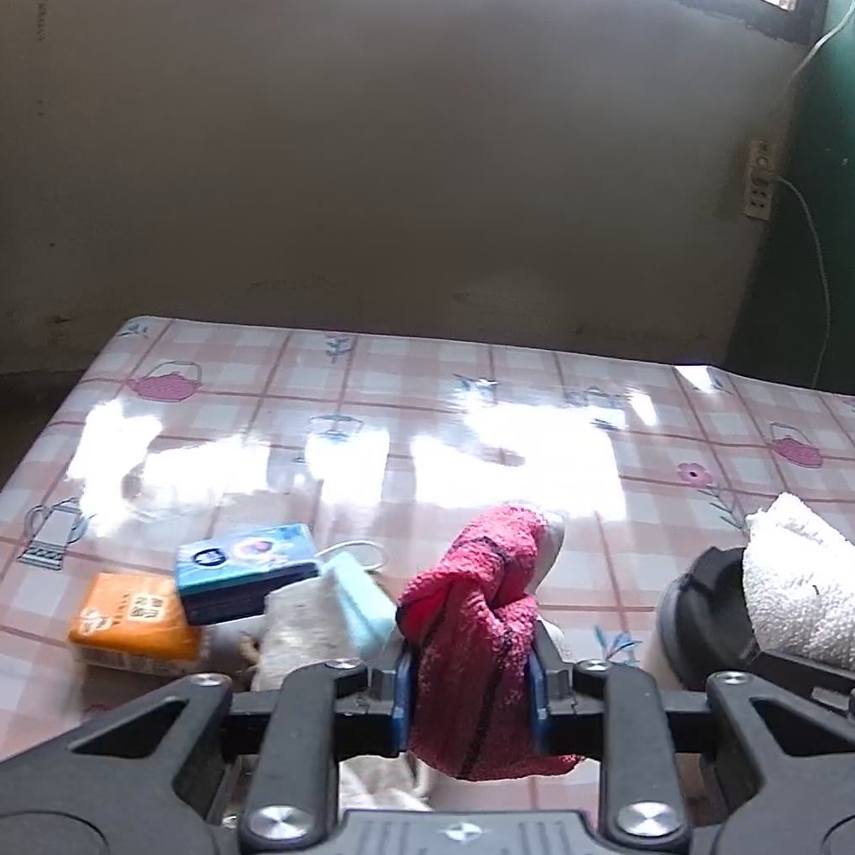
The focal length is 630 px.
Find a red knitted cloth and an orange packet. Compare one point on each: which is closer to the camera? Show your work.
Red knitted cloth: pixel (468, 615), depth ≈ 12.0 cm
Orange packet: pixel (133, 611), depth ≈ 28.5 cm
Compare the depths: 12.0 < 28.5
Answer: red knitted cloth
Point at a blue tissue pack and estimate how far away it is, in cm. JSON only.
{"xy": [226, 578], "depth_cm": 27.6}
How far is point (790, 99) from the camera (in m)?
0.91
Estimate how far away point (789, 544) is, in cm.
17.9
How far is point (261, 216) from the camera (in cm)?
95.8
